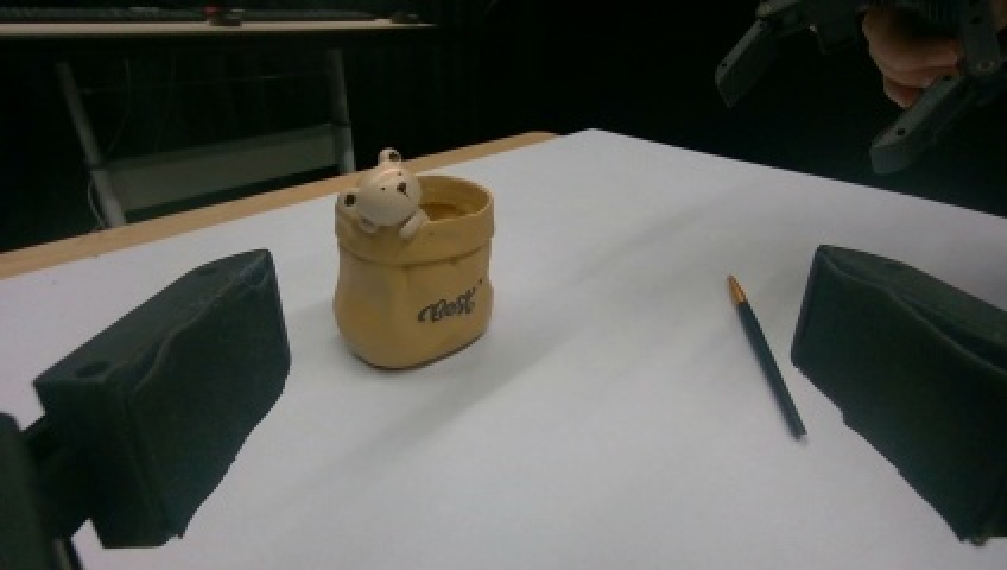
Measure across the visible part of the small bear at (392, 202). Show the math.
Real size ≈ 3.1 cm
Opposite edges: (363, 173), (417, 227)
Apparent size = √((417 - 363)² + (227 - 173)²) = 76 px
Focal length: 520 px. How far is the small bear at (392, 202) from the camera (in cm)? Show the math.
Distance from the camera = focal length × real size / apparent size = 520 × 3.1 / 76 = 21.2 cm
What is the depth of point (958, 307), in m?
0.063
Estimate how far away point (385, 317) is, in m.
0.241
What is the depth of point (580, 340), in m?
0.288
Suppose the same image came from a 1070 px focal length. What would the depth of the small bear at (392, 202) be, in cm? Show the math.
Distance from the camera = focal length × real size / apparent size = 1070 × 3.1 / 76 = 43.6 cm
